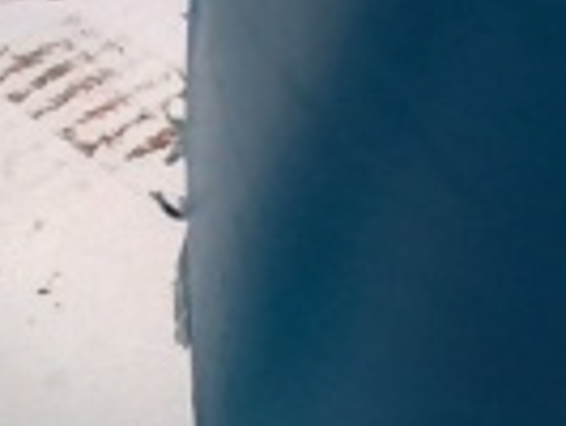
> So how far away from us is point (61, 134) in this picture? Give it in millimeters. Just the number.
247
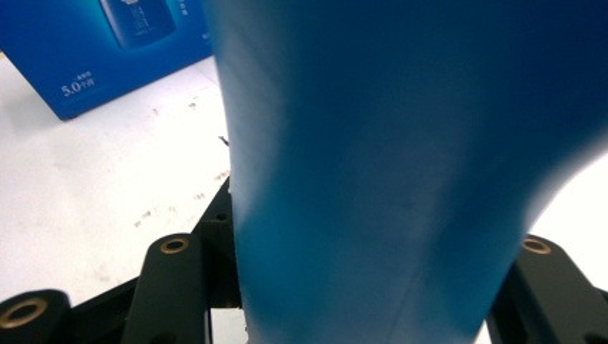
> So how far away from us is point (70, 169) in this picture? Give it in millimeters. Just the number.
296
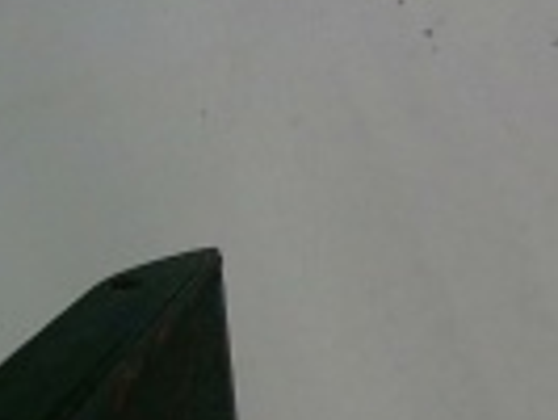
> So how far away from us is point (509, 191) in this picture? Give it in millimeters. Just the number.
273
